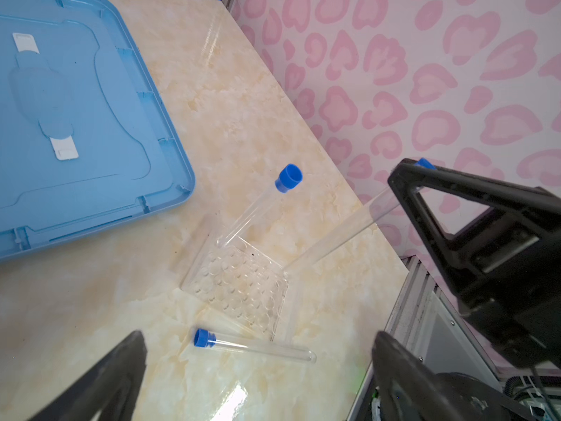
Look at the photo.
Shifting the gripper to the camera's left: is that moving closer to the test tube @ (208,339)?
Yes.
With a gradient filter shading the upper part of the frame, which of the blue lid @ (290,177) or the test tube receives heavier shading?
The blue lid.
